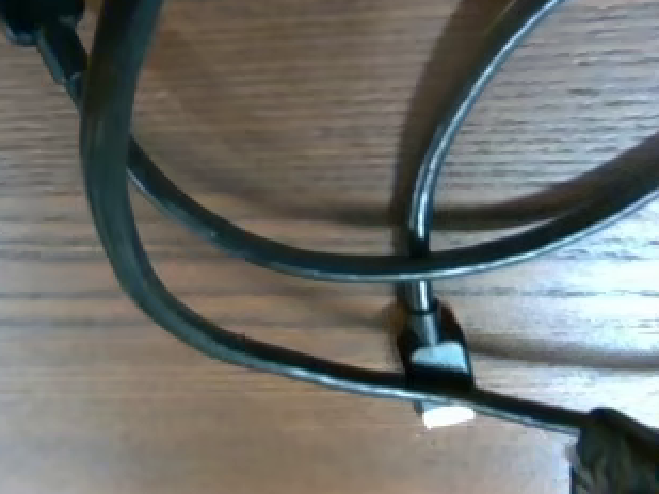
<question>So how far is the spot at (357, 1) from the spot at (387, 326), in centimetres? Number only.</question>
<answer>8</answer>
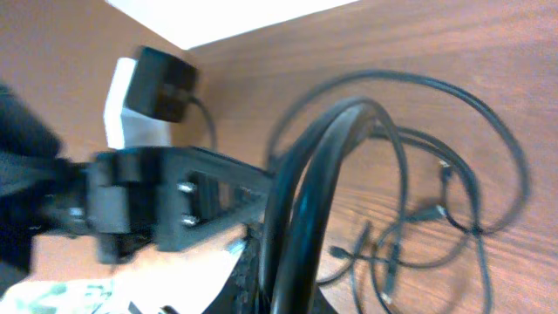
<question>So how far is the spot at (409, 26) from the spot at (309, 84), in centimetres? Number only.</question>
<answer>20</answer>
